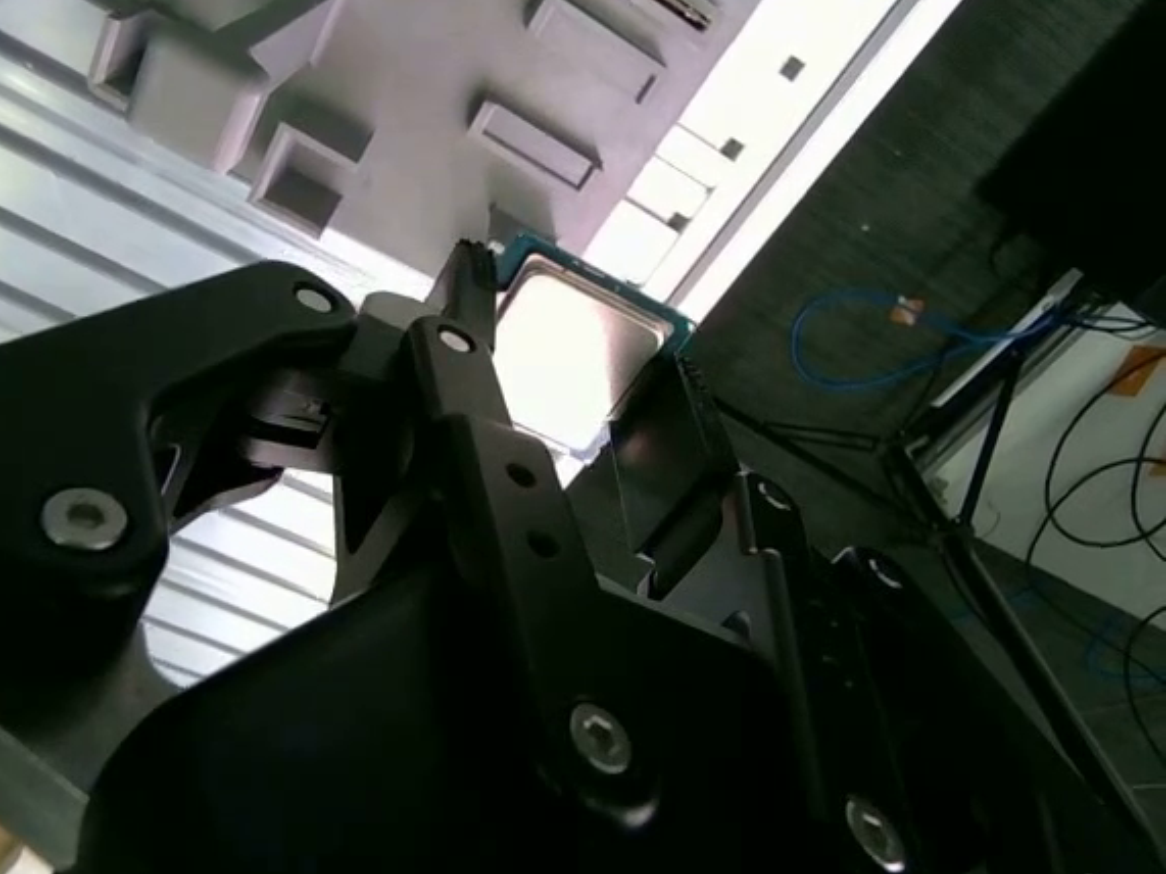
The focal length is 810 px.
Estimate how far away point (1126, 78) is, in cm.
107.7
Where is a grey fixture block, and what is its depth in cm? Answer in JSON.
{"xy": [560, 25], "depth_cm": 31.3}
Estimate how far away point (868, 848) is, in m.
0.066
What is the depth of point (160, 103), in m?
0.206
